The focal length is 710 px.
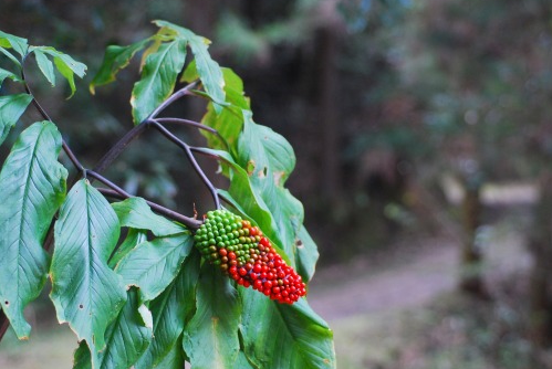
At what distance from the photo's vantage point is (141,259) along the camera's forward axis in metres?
1.51

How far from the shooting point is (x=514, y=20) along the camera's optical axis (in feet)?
30.6

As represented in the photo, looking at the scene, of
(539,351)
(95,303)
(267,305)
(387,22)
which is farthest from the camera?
(539,351)

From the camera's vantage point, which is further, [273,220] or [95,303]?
[273,220]

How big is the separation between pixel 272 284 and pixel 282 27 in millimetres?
10466

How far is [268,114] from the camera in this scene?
49.4 ft

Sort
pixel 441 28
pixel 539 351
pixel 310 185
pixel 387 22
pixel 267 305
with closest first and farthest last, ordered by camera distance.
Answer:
pixel 267 305 → pixel 387 22 → pixel 539 351 → pixel 441 28 → pixel 310 185

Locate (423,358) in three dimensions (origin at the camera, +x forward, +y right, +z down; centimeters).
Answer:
(1065, 221, 261)

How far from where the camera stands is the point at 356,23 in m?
5.15

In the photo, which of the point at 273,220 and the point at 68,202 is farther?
the point at 273,220

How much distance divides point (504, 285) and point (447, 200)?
13.5 feet

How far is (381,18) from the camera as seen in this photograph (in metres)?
5.92

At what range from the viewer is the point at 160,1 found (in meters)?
11.5

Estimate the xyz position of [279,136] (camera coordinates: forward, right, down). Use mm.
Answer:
(2012, 9, -136)

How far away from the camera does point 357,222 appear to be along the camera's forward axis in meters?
16.2

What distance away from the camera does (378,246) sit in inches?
646

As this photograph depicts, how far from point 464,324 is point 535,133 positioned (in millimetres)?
4824

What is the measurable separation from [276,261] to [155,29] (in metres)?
9.55

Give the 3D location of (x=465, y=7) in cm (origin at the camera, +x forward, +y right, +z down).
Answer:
(1084, 289, -271)

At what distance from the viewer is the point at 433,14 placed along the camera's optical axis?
11.5 m

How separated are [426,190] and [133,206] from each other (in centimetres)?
1489

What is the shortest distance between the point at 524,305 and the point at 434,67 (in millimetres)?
4246

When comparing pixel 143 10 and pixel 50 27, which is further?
pixel 143 10
